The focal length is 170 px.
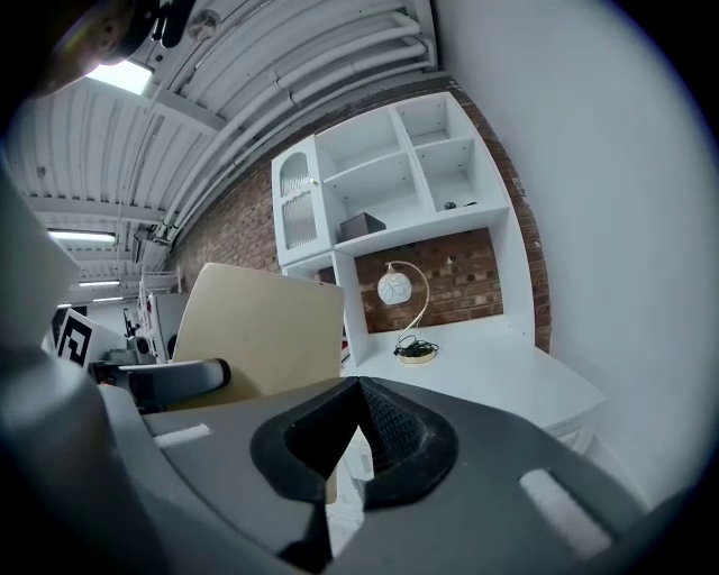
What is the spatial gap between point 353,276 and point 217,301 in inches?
28.38

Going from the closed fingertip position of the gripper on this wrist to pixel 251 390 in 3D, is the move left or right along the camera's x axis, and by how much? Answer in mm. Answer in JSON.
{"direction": "left", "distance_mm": 82}

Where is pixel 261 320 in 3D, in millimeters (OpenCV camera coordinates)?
(-88, 28, 139)

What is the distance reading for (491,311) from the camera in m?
0.73

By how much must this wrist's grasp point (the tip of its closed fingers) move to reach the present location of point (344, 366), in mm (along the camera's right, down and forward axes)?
(-56, 280, 584)

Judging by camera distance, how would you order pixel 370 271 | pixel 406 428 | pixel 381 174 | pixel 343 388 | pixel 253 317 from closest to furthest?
1. pixel 406 428
2. pixel 343 388
3. pixel 253 317
4. pixel 381 174
5. pixel 370 271

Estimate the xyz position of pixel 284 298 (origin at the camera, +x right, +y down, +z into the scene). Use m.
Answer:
(-0.071, 0.009, 0.156)

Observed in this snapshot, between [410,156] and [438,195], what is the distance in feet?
0.91

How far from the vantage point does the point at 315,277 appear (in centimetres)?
101.5

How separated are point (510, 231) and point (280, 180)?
42.67 inches

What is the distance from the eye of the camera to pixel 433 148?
54.5 cm

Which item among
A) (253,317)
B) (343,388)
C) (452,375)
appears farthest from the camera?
(452,375)

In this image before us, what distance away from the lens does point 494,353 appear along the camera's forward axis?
49.2cm

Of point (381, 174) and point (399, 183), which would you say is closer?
point (381, 174)

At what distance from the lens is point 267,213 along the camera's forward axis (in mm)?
1226

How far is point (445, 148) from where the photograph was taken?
1.781 feet

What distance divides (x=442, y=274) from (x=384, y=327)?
1.373 feet

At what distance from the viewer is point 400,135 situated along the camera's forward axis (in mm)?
597

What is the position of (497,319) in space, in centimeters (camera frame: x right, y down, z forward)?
(63.8, 14.1, 65.6)

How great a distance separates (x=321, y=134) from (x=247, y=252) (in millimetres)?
1126

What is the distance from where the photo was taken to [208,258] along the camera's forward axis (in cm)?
164.8

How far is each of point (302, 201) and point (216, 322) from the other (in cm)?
76.2

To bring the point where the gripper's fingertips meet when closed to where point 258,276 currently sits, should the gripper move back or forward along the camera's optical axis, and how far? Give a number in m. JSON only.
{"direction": "forward", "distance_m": 0.044}

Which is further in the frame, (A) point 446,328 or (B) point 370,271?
(B) point 370,271

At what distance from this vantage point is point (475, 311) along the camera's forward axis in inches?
29.96

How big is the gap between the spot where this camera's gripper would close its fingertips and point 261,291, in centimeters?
10.7

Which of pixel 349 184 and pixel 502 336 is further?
pixel 349 184
